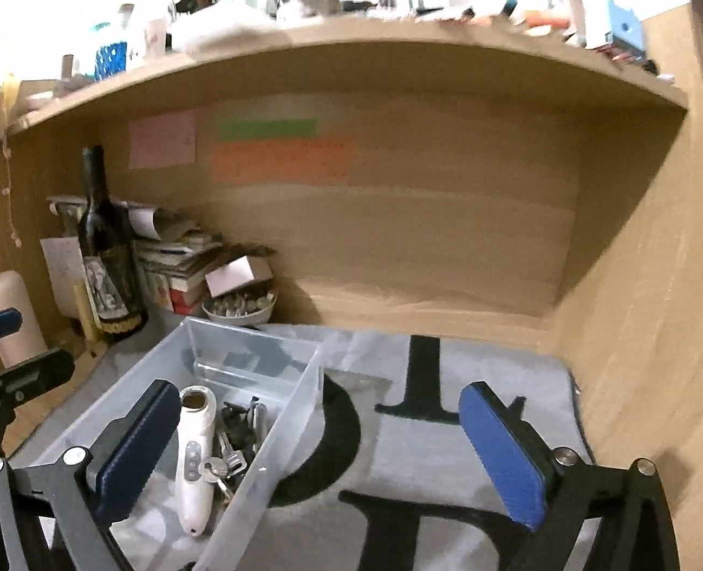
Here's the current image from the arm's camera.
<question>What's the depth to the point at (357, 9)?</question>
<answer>0.178 meters.</answer>
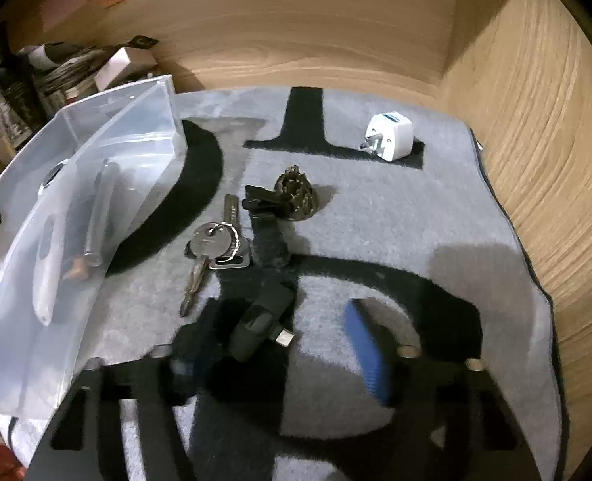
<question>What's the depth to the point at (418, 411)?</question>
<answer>0.048 meters.</answer>
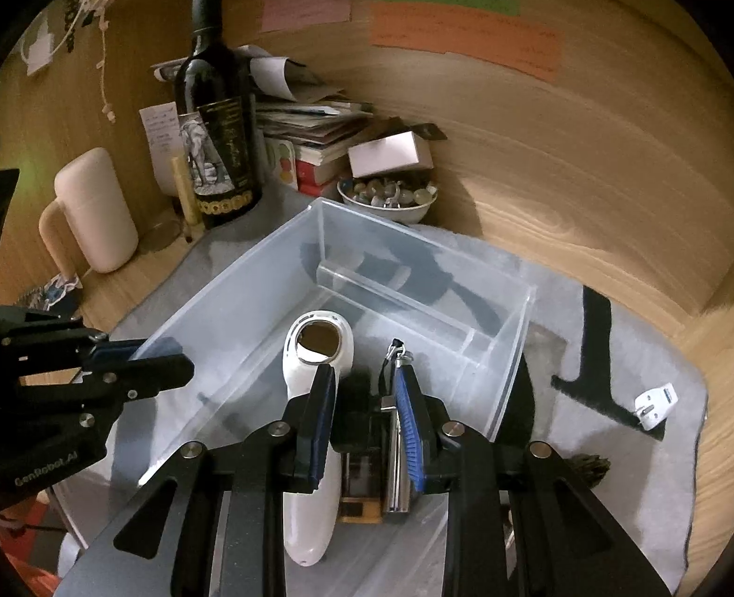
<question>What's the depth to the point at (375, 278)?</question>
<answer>0.222 meters.</answer>
